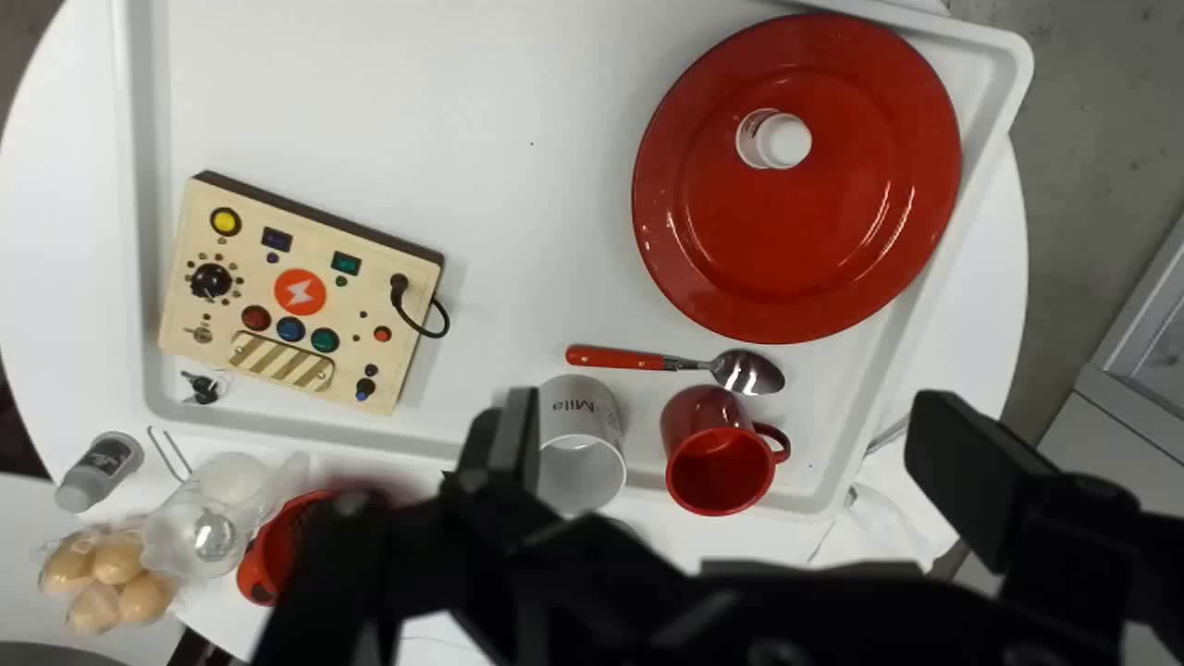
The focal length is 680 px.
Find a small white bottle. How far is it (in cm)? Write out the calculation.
Pixel: (781, 141)
Edges: (773, 109), (773, 168)
Size in the image = 168 − 109 = 59 px
Physical size ≈ 4.1 cm
Distance from the camera = focal length × physical size ÷ size in the image = 680 × 4.1 ÷ 59 = 47.3 cm
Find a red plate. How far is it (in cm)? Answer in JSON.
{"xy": [786, 250], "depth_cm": 57.1}
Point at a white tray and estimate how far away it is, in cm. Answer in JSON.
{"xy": [518, 186], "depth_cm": 53.8}
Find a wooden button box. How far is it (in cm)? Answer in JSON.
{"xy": [297, 297], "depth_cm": 54.3}
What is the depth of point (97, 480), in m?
0.56
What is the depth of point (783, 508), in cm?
67.0
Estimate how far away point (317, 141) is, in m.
0.52
